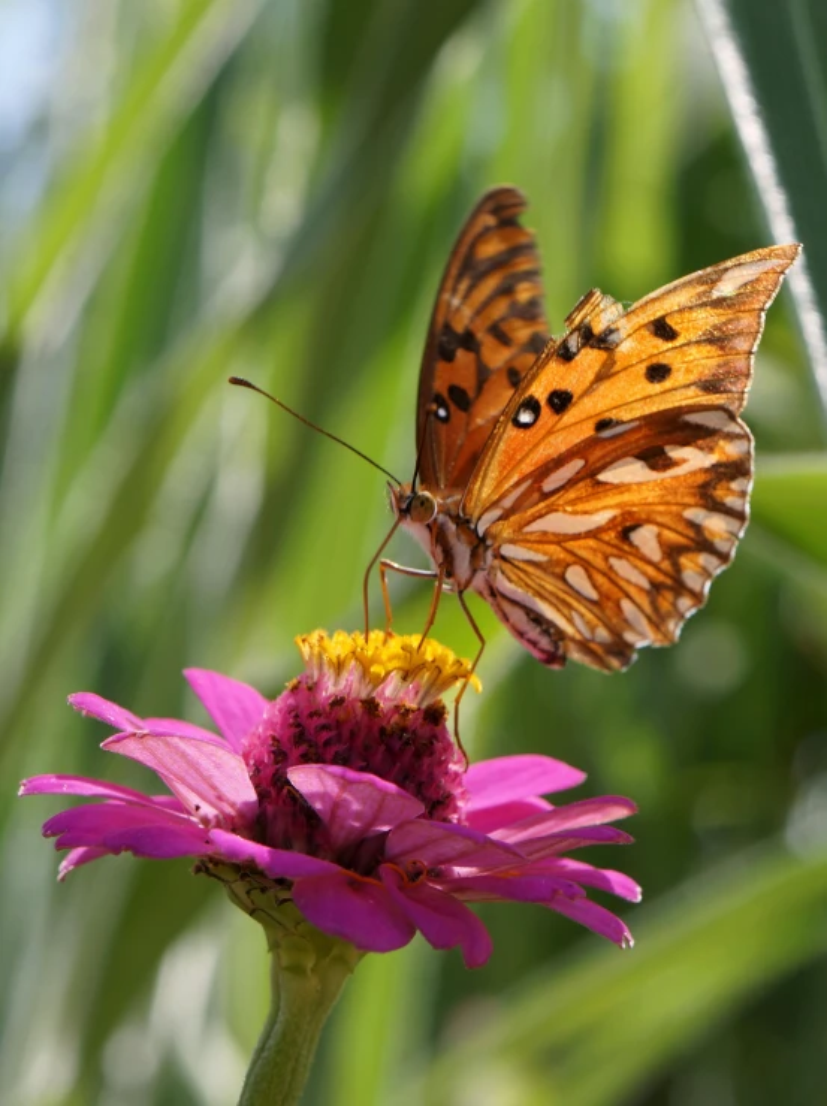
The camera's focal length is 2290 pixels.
Using depth, how far is the point at (569, 447) from the pink flower seen at (347, 803)? ~0.062 m
Tell me if the pink flower seen at (347, 803) is beyond 0.3 m from the camera. (yes/no) no
From where this photo was taken, how far away is the point at (580, 495)? ~0.273 m
Range to the point at (569, 447)? ~0.266 m
